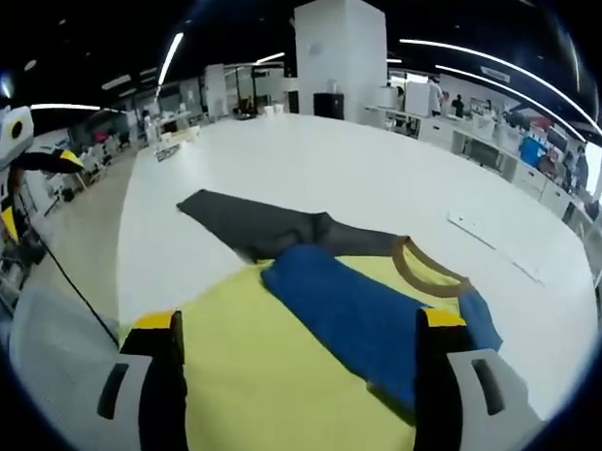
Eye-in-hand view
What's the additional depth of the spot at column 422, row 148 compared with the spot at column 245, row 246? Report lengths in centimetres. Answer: 40.5 centimeters
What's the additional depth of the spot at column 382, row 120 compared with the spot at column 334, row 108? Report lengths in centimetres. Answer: 52.1 centimeters
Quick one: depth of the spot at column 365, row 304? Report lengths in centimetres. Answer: 21.8 centimeters
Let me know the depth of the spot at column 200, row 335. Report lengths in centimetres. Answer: 19.1 centimeters
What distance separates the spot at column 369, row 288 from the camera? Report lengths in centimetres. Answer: 23.5 centimeters
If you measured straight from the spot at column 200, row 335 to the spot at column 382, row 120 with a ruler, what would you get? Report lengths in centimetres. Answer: 347.4 centimeters
